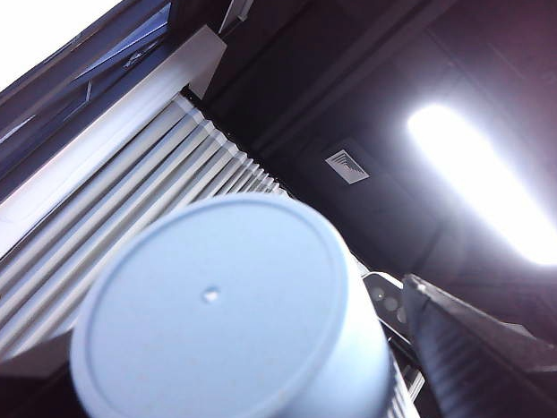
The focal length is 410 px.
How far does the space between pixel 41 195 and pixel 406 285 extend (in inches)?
102.11

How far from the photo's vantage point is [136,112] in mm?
2578

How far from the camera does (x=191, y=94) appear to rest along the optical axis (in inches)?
118.99

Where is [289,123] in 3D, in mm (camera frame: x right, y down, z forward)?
(86, -662, 3123)

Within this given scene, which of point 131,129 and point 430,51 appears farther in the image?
point 131,129

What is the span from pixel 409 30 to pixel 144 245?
87.92 inches

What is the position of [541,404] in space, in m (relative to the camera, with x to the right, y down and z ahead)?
(0.043, 0.032, 0.066)

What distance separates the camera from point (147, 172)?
266.9 centimetres

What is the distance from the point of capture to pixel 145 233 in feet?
0.313

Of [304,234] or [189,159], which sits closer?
[304,234]

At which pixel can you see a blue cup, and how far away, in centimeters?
[216,323], 7.5 centimeters

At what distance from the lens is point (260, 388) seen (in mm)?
65

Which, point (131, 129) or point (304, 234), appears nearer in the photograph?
point (304, 234)

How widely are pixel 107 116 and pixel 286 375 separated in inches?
106.13

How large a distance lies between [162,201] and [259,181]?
81.5 centimetres

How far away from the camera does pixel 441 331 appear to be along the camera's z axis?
98mm

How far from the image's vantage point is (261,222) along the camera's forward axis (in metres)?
0.090

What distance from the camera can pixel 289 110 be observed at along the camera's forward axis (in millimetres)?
3008
